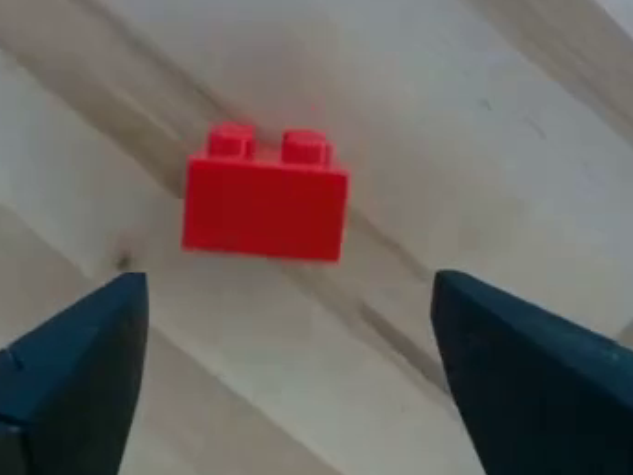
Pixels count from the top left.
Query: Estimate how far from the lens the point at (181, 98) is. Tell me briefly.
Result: Maybe 141 millimeters.
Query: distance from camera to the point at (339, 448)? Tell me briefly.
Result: The point at (339, 448) sits about 169 millimeters away.
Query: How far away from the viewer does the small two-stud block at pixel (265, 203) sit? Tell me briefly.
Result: 118 millimeters or so.
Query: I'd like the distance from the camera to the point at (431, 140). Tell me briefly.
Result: Maybe 148 millimeters.
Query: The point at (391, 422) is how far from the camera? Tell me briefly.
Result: About 168 millimeters from the camera.
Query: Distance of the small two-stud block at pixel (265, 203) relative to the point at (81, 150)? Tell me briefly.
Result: It's about 56 millimeters.
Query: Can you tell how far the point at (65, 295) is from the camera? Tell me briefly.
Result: Estimated at 153 millimeters.
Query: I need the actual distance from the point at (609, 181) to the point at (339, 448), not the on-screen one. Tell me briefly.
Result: It's about 98 millimeters.
